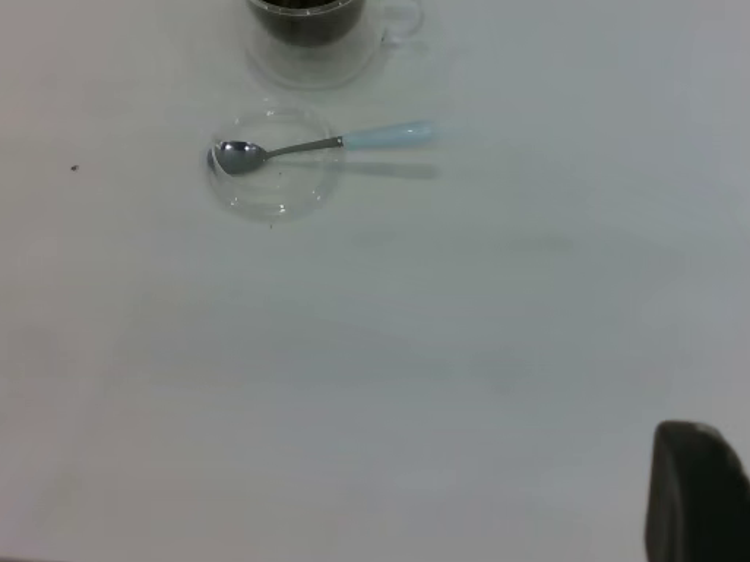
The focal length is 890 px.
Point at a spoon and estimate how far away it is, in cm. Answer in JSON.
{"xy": [237, 158], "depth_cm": 57.9}
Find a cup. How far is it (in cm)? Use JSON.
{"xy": [306, 49], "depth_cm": 60.1}
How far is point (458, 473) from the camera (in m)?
0.48
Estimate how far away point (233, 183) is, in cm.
57.3
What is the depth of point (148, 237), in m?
0.55
